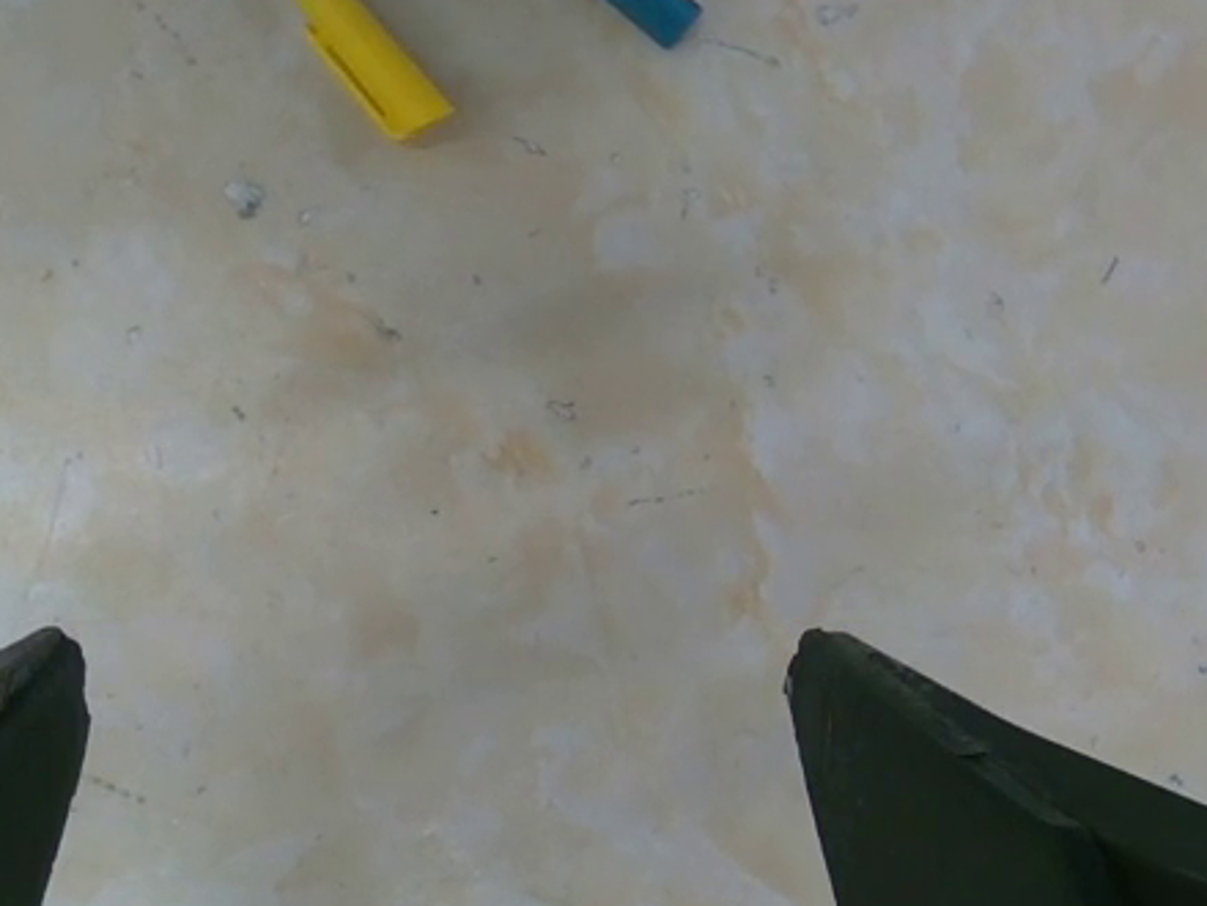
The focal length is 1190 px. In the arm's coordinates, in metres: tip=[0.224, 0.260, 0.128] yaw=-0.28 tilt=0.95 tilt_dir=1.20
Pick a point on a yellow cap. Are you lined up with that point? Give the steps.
Yellow cap: at (385, 75)
Where the gripper would land if lowered vertically: (387, 628)
Offset right in the image ≈ -0.004 m
Offset up in the image ≈ 0.118 m
Image right, in the arm's axes = (cos(yaw), sin(yaw)) = (cos(-0.28), sin(-0.28)) = (0.961, -0.276)
Image up, in the arm's axes = (-sin(yaw), cos(yaw)) = (0.276, 0.961)
Move = offset right × image right + offset up × image up = -0.004 × (0.961, -0.276) + 0.118 × (0.276, 0.961) = (0.029, 0.115) m
Goal = tip + move = (0.224, 0.260) + (0.029, 0.115) = (0.253, 0.375) m
Distance to move = √(0.029² + 0.115²) = 0.119 m
Lined up (within 0.02 m)? 0.119 ≥ 0.02, so no
